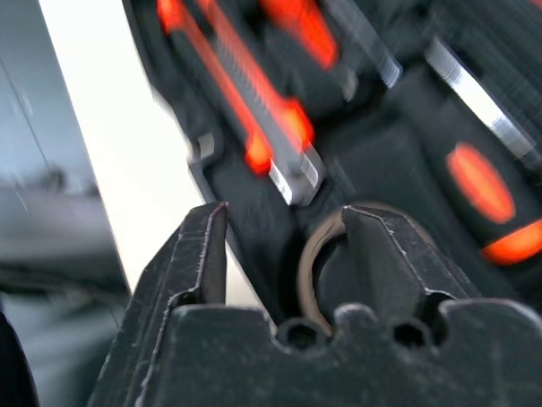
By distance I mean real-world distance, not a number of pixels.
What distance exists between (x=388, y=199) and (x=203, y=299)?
8.9cm

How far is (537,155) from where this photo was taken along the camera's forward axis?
138 mm

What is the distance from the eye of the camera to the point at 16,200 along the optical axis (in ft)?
1.080

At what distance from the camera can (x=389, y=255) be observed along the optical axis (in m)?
0.076

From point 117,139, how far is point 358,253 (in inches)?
4.94

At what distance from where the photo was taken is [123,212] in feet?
0.519

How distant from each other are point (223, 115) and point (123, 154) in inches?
2.14

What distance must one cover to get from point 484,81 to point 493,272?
0.081m

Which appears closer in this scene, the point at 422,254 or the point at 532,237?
the point at 422,254

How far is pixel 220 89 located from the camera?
15.5cm

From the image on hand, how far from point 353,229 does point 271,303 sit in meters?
0.036

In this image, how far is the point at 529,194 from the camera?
13.1 cm

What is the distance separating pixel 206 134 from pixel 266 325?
0.323 ft

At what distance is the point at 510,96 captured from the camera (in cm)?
14.7

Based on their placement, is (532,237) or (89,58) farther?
(89,58)

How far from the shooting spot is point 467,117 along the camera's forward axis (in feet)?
0.467

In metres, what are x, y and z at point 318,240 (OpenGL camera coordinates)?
(0.017, -0.013, -0.126)

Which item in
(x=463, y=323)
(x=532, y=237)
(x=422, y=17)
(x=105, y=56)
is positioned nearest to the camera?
(x=463, y=323)

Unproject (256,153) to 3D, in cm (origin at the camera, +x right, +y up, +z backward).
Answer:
(-0.6, 2.0, -14.2)

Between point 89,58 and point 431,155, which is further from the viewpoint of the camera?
point 89,58

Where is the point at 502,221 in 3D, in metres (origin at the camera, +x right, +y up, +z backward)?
(0.081, -0.006, -0.125)

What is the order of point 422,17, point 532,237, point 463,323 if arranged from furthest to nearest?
point 422,17, point 532,237, point 463,323

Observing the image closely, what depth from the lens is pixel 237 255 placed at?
0.408 ft
